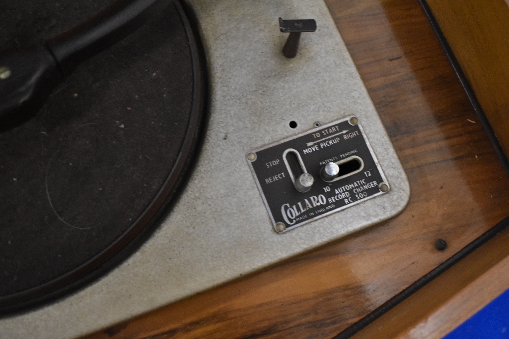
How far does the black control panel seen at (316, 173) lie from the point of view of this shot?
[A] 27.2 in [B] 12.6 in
[B]
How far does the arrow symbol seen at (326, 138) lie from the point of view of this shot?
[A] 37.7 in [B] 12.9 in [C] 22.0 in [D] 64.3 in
[B]
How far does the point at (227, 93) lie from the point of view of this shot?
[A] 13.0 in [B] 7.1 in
[A]
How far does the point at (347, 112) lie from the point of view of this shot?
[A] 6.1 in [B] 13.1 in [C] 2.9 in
[B]
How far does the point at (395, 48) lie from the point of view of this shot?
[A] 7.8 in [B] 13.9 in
[B]
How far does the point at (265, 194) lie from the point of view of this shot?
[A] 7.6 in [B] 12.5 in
[B]
